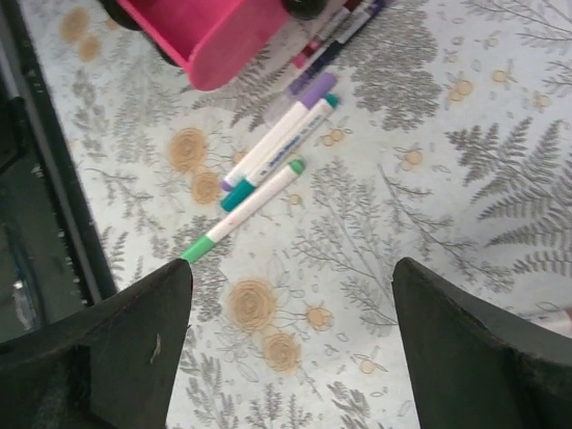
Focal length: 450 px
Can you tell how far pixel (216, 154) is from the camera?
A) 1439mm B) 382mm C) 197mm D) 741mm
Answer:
B)
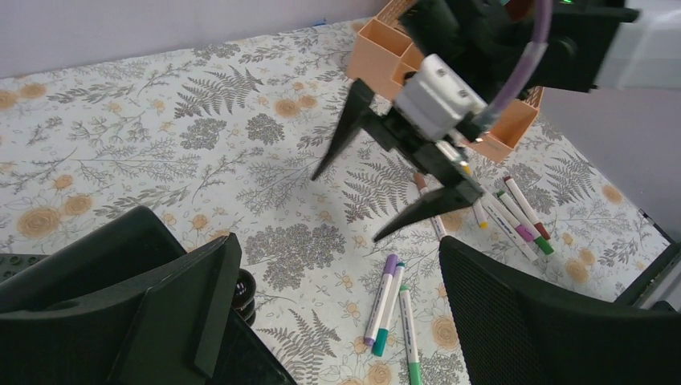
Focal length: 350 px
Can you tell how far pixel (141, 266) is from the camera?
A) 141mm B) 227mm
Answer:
B)
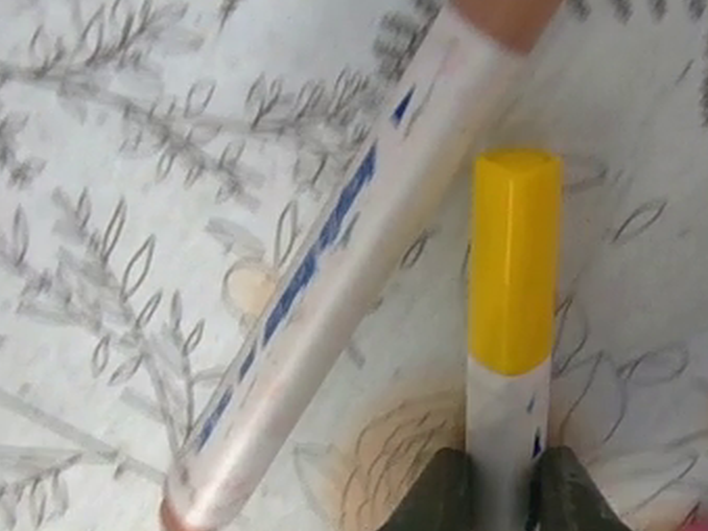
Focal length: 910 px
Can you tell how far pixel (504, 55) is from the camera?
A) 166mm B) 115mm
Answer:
B)
